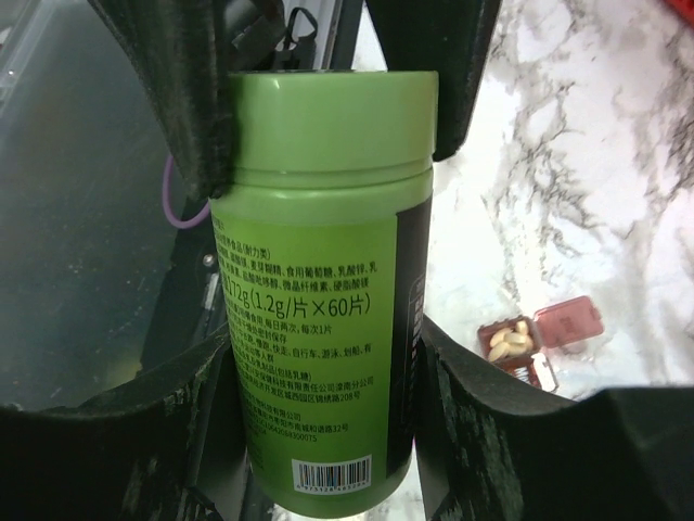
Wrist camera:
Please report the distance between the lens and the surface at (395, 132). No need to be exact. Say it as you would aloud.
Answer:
seventy-five millimetres
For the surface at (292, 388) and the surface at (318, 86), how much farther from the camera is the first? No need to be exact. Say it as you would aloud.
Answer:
twenty-six millimetres
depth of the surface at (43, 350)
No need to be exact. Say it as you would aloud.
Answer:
four hundred thirty-eight millimetres
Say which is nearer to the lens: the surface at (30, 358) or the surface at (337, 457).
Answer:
the surface at (337, 457)
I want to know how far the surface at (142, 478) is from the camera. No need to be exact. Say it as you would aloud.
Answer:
sixty-four millimetres
